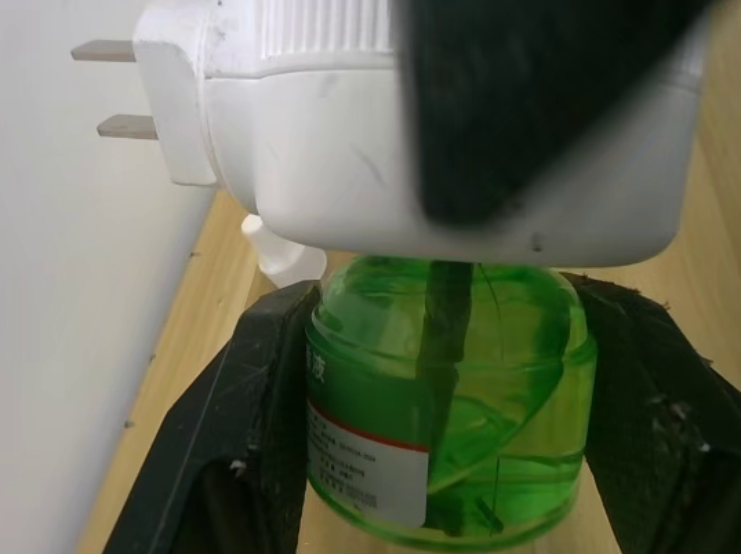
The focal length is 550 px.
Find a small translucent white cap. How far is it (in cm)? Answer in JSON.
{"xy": [287, 262], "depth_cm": 24.2}
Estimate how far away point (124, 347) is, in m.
0.27
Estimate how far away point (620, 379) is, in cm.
7.1
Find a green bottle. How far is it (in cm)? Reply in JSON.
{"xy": [478, 407], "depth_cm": 6.7}
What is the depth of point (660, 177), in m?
0.06
